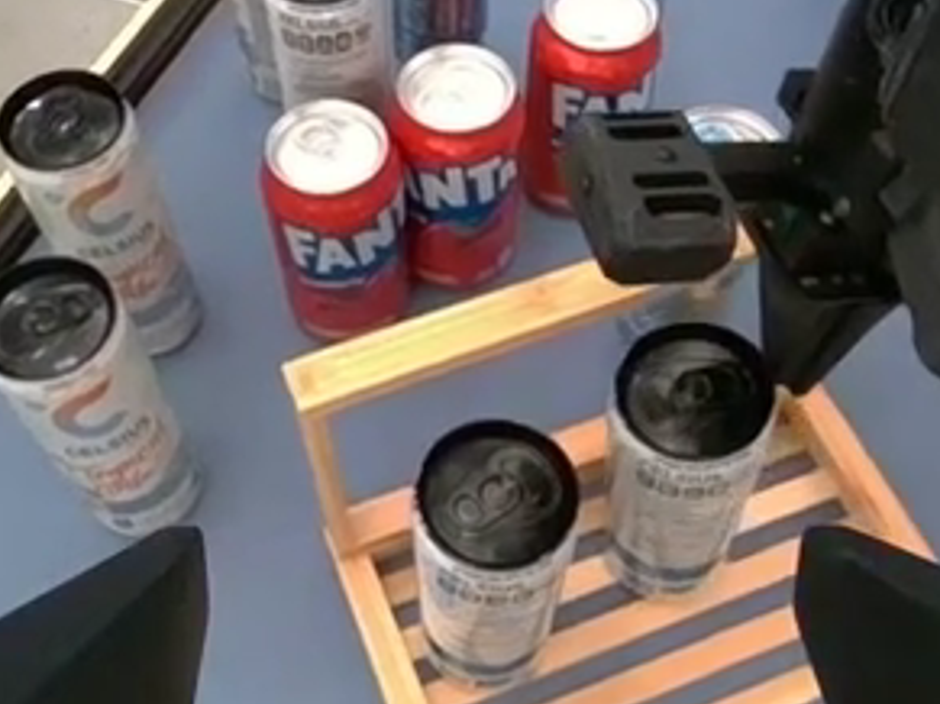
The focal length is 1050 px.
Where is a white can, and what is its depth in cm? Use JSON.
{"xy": [689, 456], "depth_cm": 35.2}
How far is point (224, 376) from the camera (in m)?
0.548
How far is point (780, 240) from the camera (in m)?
0.300
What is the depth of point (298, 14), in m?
0.478
